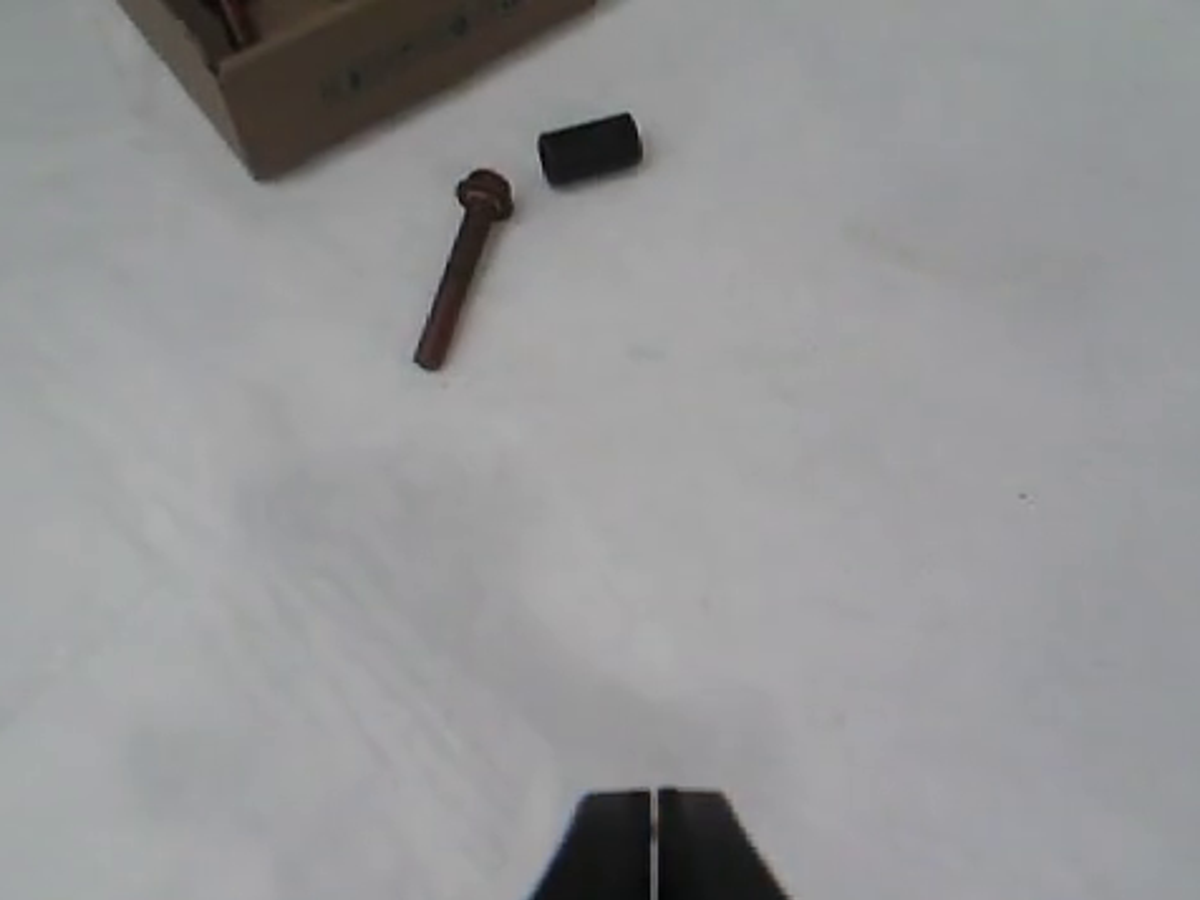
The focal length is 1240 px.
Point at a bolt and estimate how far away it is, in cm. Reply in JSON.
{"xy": [482, 190], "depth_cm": 41.5}
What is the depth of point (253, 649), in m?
0.367
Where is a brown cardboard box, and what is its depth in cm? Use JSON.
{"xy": [331, 64], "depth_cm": 40.5}
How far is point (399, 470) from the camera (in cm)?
39.0
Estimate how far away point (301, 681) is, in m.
0.364
